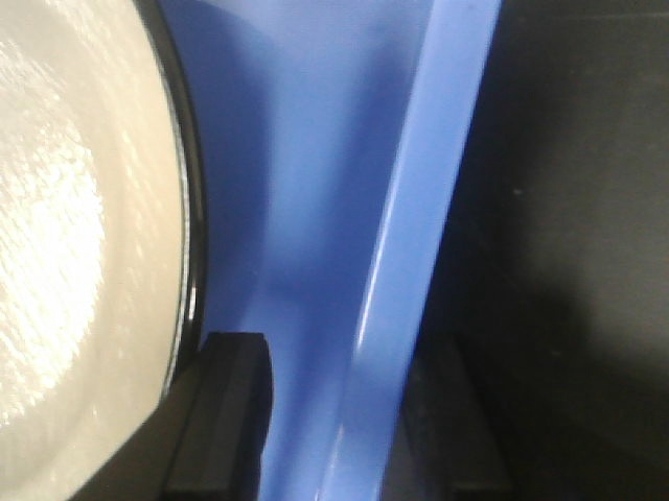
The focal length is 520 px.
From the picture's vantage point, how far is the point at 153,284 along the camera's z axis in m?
0.122

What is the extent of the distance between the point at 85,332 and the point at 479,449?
0.350 feet

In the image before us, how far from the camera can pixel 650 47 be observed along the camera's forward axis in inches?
4.28

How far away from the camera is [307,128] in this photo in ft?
0.460

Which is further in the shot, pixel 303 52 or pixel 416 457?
pixel 303 52

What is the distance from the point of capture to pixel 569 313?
4.65 inches

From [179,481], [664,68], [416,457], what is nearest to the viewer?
[179,481]

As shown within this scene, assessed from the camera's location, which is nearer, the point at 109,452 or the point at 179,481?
the point at 179,481

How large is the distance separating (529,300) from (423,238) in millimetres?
35

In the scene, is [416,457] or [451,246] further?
[451,246]

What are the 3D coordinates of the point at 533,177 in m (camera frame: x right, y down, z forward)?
(0.047, -0.013, 0.122)

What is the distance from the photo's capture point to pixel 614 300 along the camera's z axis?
114mm

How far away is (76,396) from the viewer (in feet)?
0.440

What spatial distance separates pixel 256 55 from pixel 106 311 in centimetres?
7.8

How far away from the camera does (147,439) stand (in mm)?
73

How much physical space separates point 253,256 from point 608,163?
9.1cm

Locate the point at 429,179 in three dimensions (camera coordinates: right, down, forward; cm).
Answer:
(1.9, -1.1, 10.3)

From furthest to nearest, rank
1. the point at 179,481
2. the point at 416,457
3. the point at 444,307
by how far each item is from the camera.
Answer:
the point at 444,307 > the point at 416,457 > the point at 179,481

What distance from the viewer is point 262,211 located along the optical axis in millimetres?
144

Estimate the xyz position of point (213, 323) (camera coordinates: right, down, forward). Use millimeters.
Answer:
(-34, 25, 147)

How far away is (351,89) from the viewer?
137 millimetres

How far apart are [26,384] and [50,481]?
0.087 ft

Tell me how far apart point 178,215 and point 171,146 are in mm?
15
